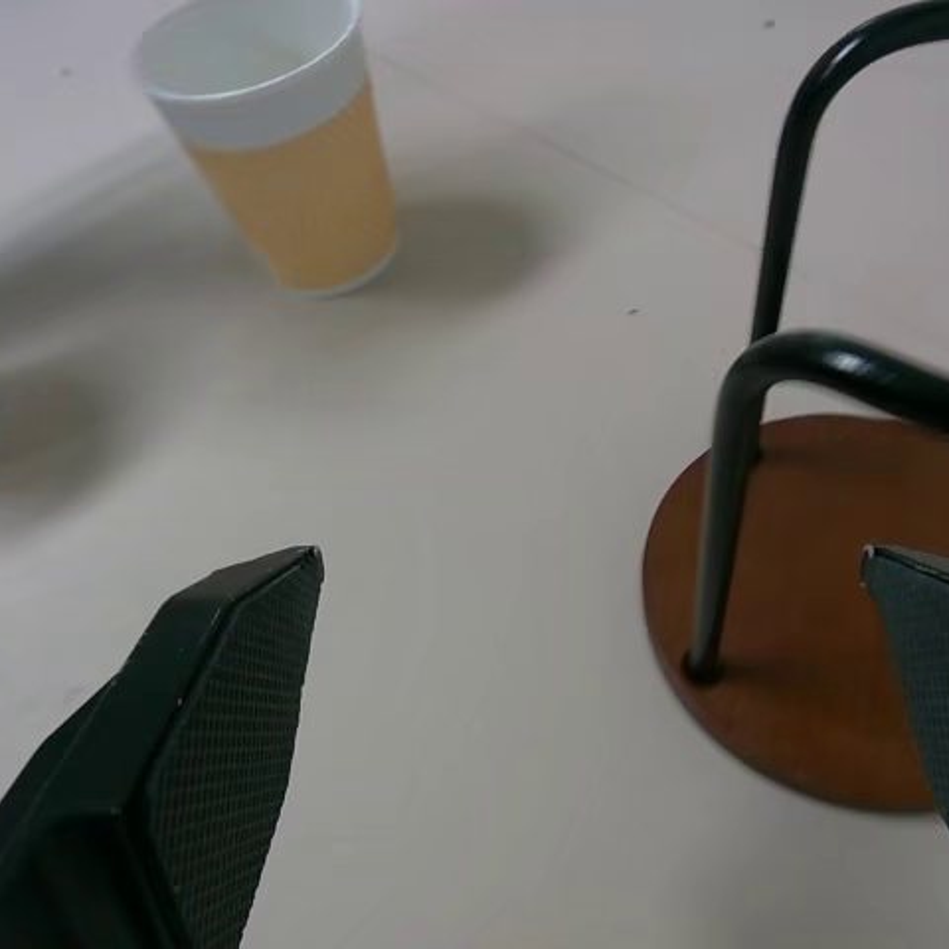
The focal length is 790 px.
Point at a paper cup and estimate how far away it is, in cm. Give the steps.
Pixel: (299, 127)
Endpoints: (194, 160), (376, 127)
Apparent size = √((376 - 194)² + (160 - 127)²) = 185 px
Physical size ≈ 5.9 cm
Distance = focal length · physical size / apparent size = 790 · 5.9 / 185 = 25.2 cm
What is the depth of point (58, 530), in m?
0.25
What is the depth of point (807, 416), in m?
0.23
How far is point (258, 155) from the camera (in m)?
0.24
